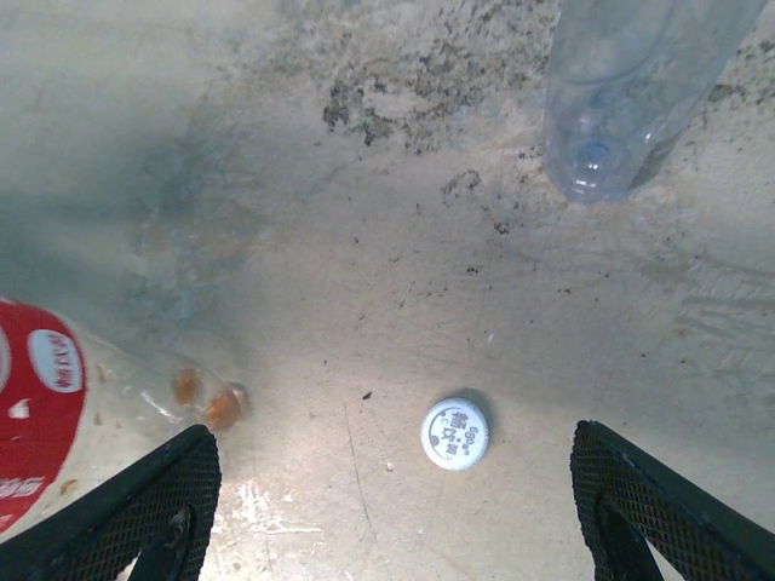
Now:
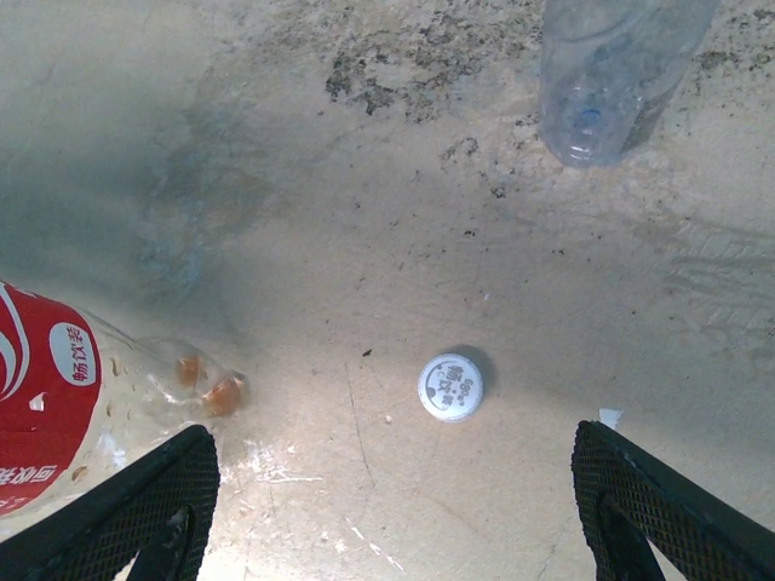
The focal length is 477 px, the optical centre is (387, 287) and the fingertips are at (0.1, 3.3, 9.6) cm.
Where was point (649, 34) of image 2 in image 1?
[655, 68]
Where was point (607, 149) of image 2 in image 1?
[614, 185]
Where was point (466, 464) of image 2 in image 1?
[471, 515]
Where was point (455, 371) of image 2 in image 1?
[459, 418]
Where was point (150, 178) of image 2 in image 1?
[142, 210]
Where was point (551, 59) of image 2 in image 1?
[558, 97]
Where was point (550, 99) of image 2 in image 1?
[554, 132]
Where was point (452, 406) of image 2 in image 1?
[456, 455]
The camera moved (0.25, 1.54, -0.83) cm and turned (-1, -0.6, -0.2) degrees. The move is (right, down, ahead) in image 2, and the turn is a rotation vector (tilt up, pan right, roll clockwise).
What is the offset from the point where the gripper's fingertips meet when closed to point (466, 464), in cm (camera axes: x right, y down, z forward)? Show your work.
Same point in image 1: (471, 515)
Lens distortion: small
Corrected for the turn = (471, 515) rotated by (1, 0.6, 0.2) degrees = (475, 506)
Disparity in y = 506 - 464 = 42 px
Pixels from centre = 506 - 287 = 219 px
Depth = (focal length * move down - pixels from centre * move ahead) / disparity = (477 * 1.54 - 219 * (-0.83)) / 42 = (734.58 - (-181.77)) / 42 = 916.35 / 42 = 21.8 cm
Right of the camera = (x - centre x) * depth / focal length = (466 - 387) * 21.8 / 477 = 3.6 cm
Down from the camera = (y - centre y) * depth / focal length = (464 - 287) * 21.8 / 477 = 8.1 cm
Offset = (right, down, depth) - fingertips = (3.6, 8.1, 21.8) - (0.1, 3.3, 9.6) = (3.5, 4.8, 12.2) cm
Between the fingers? no
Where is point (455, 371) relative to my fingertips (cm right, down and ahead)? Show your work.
Same point in image 1: (459, 418)
Lens distortion: small
Corrected for the turn = (459, 418) rotated by (1, 0.6, 0.2) degrees = (463, 410)
Disparity in y = 410 - 371 = 39 px
Pixels from centre = 410 - 287 = 123 px
Depth = (focal length * move down - pixels from centre * move ahead) / disparity = (477 * 1.54 - 123 * (-0.83)) / 39 = (734.58 - (-102.09)) / 39 = 836.67 / 39 = 21.5 cm
Right of the camera = (x - centre x) * depth / focal length = (455 - 387) * 21.5 / 477 = 3.1 cm
Down from the camera = (y - centre y) * depth / focal length = (371 - 287) * 21.5 / 477 = 3.8 cm
Offset = (right, down, depth) - fingertips = (3.1, 3.8, 21.5) - (0.1, 3.3, 9.6) = (3.0, 0.5, 11.9) cm
Between the fingers? no
